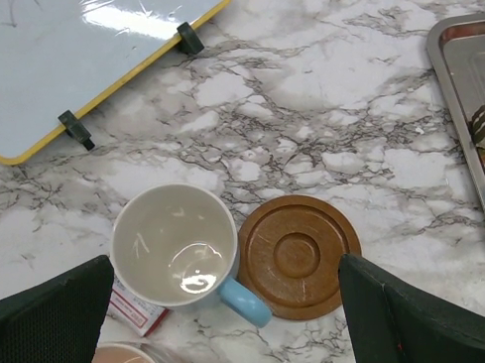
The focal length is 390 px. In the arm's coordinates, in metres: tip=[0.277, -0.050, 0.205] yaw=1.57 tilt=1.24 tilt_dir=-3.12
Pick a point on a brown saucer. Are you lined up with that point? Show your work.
Brown saucer: at (295, 239)
Going straight down, the gripper lands at: (243, 301)
Offset right in the image ≈ 0.041 m
Offset up in the image ≈ 0.066 m
Image right, in the arm's axes = (cos(yaw), sin(yaw)) = (cos(1.57), sin(1.57)) = (0.001, 1.000)
Image up, in the arm's axes = (-sin(yaw), cos(yaw)) = (-1.000, 0.001)
Move = offset right × image right + offset up × image up = 0.041 × (0.001, 1.000) + 0.066 × (-1.000, 0.001) = (-0.066, 0.041) m
New position = tip + move = (0.277, -0.050) + (-0.066, 0.041) = (0.211, -0.009) m
Length of the move = √((-0.066)² + 0.041²) = 0.078 m
Lined up (within 0.02 m)? 0.078 ≥ 0.02, so no
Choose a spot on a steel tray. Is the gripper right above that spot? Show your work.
Steel tray: at (477, 51)
Going straight down, the gripper lands at: (243, 301)
Offset right in the image ≈ 0.242 m
Offset up in the image ≈ 0.263 m
Image right, in the arm's axes = (cos(yaw), sin(yaw)) = (cos(1.57), sin(1.57)) = (0.001, 1.000)
Image up, in the arm's axes = (-sin(yaw), cos(yaw)) = (-1.000, 0.001)
Move = offset right × image right + offset up × image up = 0.242 × (0.001, 1.000) + 0.263 × (-1.000, 0.001) = (-0.263, 0.242) m
New position = tip + move = (0.277, -0.050) + (-0.263, 0.242) = (0.014, 0.192) m
Length of the move = √((-0.263)² + 0.242²) = 0.357 m
Lined up (within 0.02 m)? 0.357 ≥ 0.02, so no
